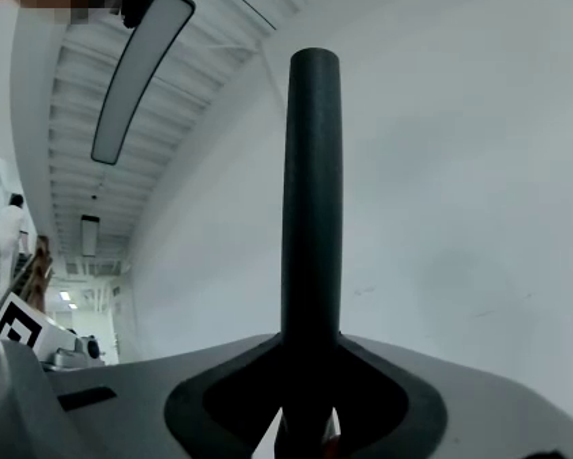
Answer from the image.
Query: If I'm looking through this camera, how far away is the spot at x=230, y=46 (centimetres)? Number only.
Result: 104.3
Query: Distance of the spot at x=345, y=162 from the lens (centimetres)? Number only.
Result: 59.1
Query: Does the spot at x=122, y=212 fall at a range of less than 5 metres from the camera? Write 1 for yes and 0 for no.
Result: 1
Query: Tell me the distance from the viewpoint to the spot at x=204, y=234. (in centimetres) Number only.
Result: 110.9
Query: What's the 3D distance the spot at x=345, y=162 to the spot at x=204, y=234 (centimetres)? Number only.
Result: 85.0
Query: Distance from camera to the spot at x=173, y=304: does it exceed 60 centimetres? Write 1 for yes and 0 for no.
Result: 1
